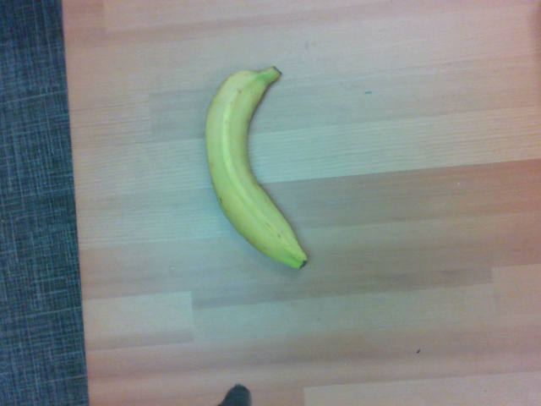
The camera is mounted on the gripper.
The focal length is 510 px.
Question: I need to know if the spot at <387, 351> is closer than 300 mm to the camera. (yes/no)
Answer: No

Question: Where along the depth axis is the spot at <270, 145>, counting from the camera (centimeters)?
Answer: 42.1 cm

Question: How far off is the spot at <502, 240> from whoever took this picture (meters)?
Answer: 0.407 m

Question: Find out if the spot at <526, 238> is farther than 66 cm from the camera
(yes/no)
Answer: No

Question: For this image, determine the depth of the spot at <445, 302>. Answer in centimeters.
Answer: 40.5 cm

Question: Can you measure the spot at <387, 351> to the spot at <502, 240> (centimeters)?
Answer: 12.6 cm

